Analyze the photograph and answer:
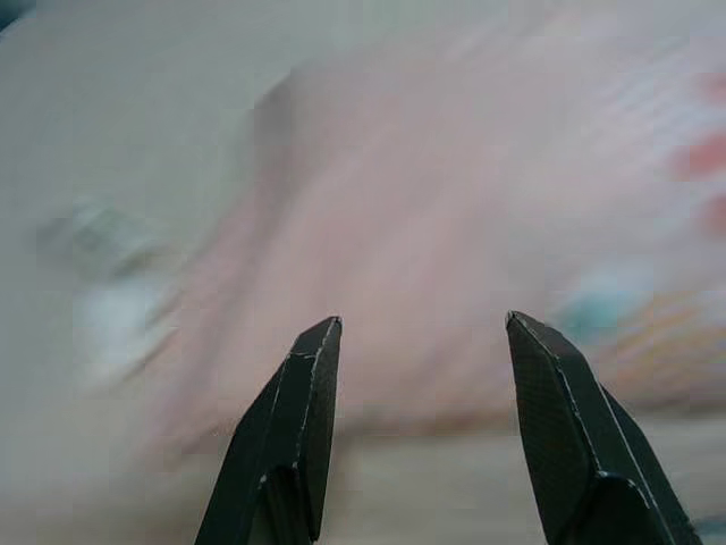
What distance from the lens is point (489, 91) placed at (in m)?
0.33

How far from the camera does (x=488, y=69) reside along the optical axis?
0.35m

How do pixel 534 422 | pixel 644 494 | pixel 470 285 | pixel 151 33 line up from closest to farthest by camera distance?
pixel 644 494 < pixel 534 422 < pixel 470 285 < pixel 151 33

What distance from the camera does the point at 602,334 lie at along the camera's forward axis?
26.3 centimetres

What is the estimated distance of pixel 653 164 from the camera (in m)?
0.27

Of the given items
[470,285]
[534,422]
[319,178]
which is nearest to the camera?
[534,422]

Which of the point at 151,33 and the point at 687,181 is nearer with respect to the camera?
the point at 687,181

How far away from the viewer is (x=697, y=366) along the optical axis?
27.3cm

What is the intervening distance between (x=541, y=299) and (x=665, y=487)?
0.20 meters

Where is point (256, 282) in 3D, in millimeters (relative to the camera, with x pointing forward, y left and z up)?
(283, 68, -6)

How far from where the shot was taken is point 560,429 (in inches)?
3.11

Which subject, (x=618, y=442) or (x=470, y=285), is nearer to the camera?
(x=618, y=442)

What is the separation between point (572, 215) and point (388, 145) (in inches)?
4.89

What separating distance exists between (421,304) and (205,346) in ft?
0.42

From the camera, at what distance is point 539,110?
0.30 m

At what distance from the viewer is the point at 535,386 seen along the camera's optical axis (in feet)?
0.30

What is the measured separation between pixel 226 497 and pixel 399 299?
20.4 centimetres

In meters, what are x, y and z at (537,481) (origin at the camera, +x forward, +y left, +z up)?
(0.089, -0.032, -0.040)

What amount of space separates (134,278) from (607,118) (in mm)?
416

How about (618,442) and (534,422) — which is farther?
(534,422)

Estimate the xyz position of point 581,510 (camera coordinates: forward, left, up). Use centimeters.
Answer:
(7.2, -3.3, -3.7)

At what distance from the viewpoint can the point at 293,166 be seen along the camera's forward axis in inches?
12.63

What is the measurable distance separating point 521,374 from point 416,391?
179 mm
